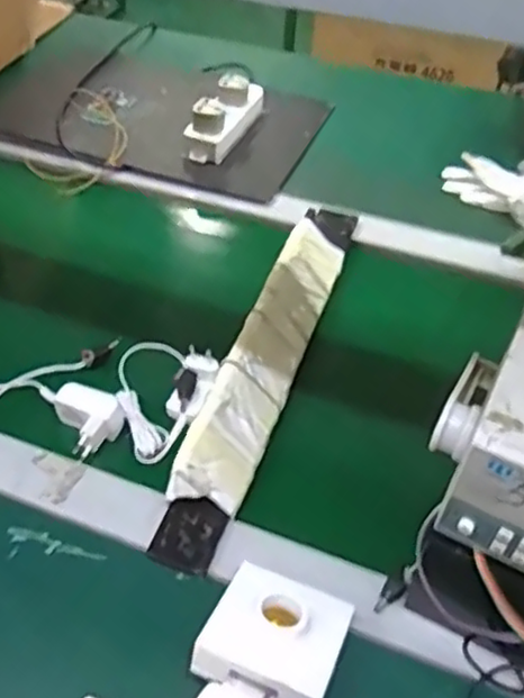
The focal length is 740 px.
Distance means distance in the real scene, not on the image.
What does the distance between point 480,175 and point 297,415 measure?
17.39 inches

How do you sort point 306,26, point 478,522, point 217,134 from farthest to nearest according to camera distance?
point 306,26 → point 217,134 → point 478,522

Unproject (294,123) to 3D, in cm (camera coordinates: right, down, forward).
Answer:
(4.5, -31.8, 104.1)

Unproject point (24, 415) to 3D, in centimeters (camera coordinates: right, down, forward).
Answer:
(-21.4, 6.0, 65.8)

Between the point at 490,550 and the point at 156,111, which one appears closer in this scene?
the point at 490,550

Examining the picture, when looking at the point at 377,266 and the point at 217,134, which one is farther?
the point at 217,134

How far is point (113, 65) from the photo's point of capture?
3.676 feet

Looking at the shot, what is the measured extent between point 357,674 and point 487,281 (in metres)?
0.475

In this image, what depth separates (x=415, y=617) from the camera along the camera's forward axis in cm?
54.8

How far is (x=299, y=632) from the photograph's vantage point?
1.634 ft

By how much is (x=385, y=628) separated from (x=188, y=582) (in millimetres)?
149

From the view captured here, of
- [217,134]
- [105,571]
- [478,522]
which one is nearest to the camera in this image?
[478,522]

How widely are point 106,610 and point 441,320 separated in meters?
0.493

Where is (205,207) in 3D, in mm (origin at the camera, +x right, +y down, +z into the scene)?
(-71, -176, 915)

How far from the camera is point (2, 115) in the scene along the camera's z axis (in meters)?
1.070

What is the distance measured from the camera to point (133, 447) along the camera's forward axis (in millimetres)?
669

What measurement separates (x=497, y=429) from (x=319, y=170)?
63.1 cm

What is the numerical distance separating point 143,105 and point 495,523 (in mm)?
824

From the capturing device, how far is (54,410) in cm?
66.8

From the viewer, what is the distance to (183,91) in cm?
109.0

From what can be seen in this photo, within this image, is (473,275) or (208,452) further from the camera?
(473,275)

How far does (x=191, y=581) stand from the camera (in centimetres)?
56.5

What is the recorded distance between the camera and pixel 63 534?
58.4cm
